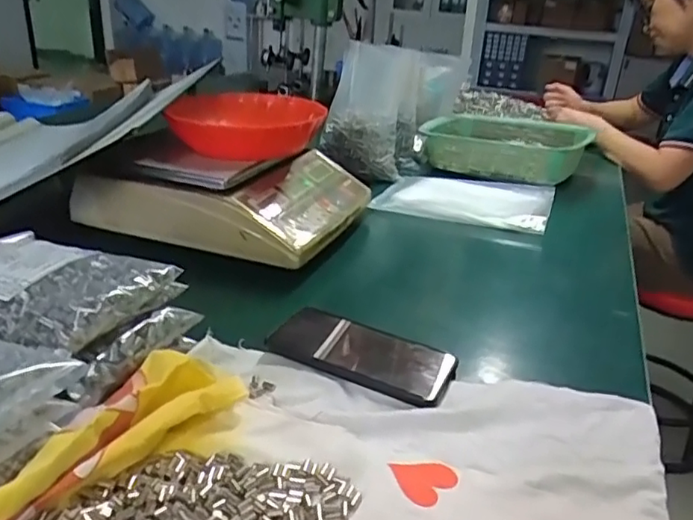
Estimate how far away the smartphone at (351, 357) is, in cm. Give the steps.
Edge pixels: (278, 327), (447, 387)
Real span across the line of sight ≈ 16.1 cm
Span in the image = √((447 − 278)² + (387 − 327)²) = 179 px
Focal length ≈ 590 px
Distance from the camera = focal length × real span ÷ span in the image = 590 × 16.1 ÷ 179 = 53.1 cm
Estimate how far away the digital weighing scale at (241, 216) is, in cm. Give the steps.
Edge pixels: (88, 164), (354, 220)
Real span across the line of sight ≈ 37.7 cm
Span in the image = √((354 − 88)² + (220 − 164)²) = 272 px
Distance from the camera = focal length × real span ÷ span in the image = 590 × 37.7 ÷ 272 = 81.8 cm
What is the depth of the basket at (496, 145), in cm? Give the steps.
Edge pixels: (417, 133), (584, 151)
Real span across the line of sight ≈ 31.3 cm
Span in the image = √((584 − 417)² + (151 − 133)²) = 168 px
Distance from the camera = focal length × real span ÷ span in the image = 590 × 31.3 ÷ 168 = 109.9 cm
